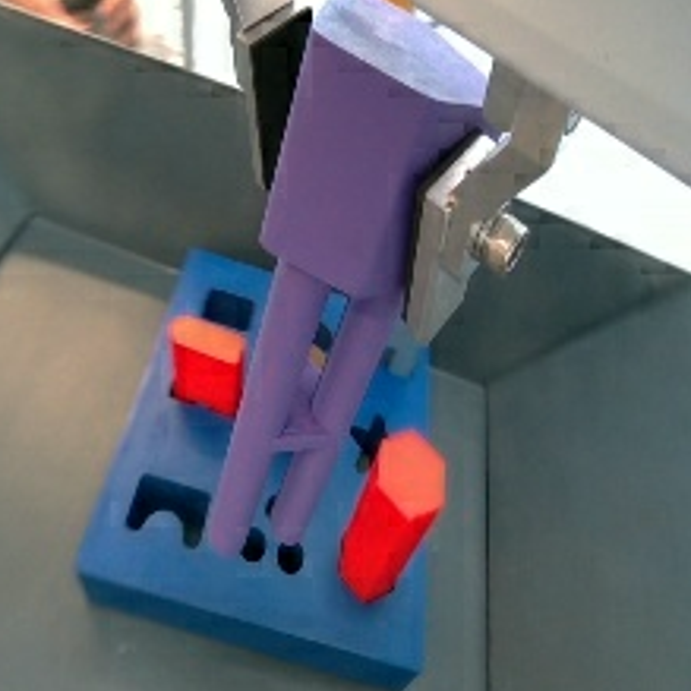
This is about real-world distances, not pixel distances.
Operator: How far does the spot at pixel (x=329, y=616) sit from the spot at pixel (x=33, y=121)?
Robot: About 42.8 cm
Operator: How far does the spot at pixel (x=440, y=610) sit from the spot at pixel (x=4, y=212)?
Robot: About 48.9 cm
Operator: How far does the spot at pixel (x=405, y=575) sit from the spot at pixel (x=679, y=676)?
Robot: About 16.8 cm
Operator: Distance from camera to the spot at pixel (x=33, y=121): does it exceed 20 cm? (Y/N)
Robot: Y
